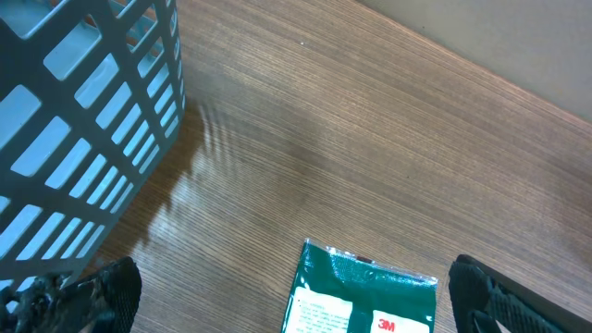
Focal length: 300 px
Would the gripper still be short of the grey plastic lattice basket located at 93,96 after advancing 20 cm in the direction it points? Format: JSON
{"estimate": false}
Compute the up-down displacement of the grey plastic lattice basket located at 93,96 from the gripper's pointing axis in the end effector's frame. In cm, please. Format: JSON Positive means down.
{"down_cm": -3.8}
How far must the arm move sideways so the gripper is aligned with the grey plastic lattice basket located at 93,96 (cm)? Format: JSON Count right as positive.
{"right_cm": -10.3}
